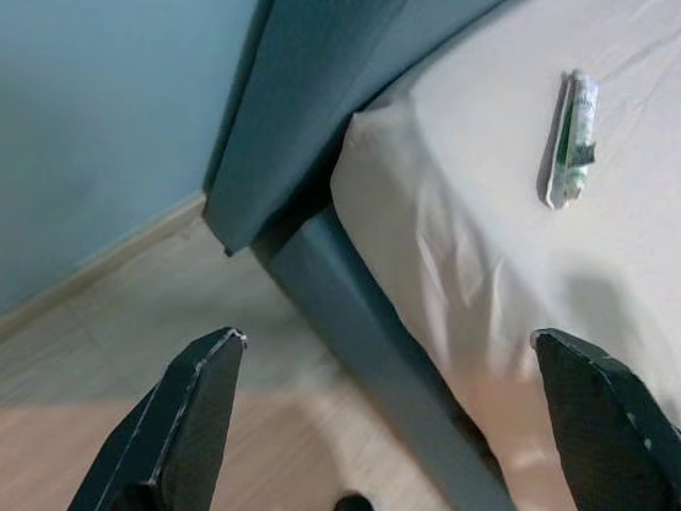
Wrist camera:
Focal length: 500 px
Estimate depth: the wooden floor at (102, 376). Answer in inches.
26.4 inches
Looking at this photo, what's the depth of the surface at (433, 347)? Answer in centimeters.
48.8 centimeters
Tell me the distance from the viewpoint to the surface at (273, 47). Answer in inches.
15.6 inches
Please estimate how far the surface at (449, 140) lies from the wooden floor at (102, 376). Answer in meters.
0.552 meters
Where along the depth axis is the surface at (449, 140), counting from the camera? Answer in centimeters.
40.5 centimeters
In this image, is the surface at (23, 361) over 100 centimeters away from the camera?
no
